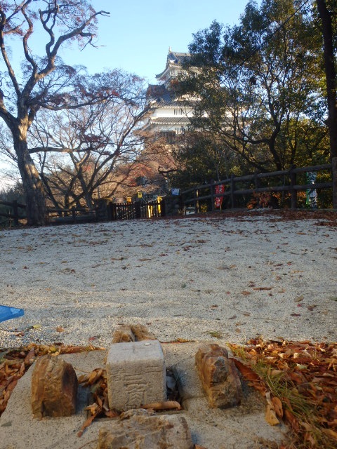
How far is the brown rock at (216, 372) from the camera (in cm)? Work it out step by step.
Edges: (209, 344), (230, 407)
Real size across the line of sight ≈ 18.8 cm
Apparent size = √((230 - 209)² + (407 - 344)²) = 66 px
Focal length ≈ 410 px
Depth = focal length × real size / apparent size = 410 × 18.8 / 66 = 116.8 cm
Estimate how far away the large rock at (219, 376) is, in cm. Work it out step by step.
Edges: (208, 344), (229, 407)
Real size across the line of sight ≈ 18.2 cm
Apparent size = √((229 - 208)² + (407 - 344)²) = 66 px
Depth = focal length × real size / apparent size = 410 × 18.2 / 66 = 113.1 cm
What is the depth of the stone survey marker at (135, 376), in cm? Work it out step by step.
Edges: (135, 341), (135, 408)
Real size across the line of sight ≈ 18.1 cm
Apparent size = 408 - 341 = 67 px
Depth = focal length × real size / apparent size = 410 × 18.1 / 67 = 110.8 cm
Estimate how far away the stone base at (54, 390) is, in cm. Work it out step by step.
Edges: (54, 356), (54, 417)
Real size across the line of sight ≈ 16.1 cm
Apparent size = 417 - 356 = 61 px
Depth = focal length × real size / apparent size = 410 × 16.1 / 61 = 108.2 cm
